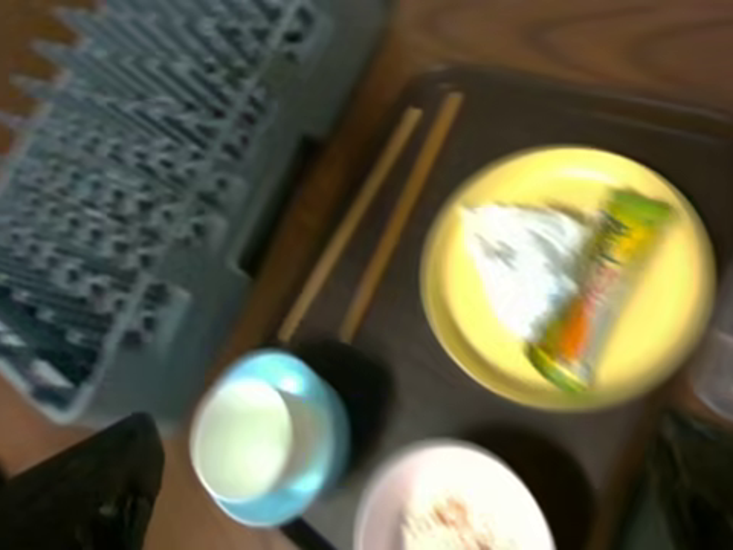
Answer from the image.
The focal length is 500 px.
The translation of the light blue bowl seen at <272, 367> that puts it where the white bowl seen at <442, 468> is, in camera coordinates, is 4.8 inches to the right, 2.2 inches down and 2.0 inches back.
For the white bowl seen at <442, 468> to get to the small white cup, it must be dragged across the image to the left.
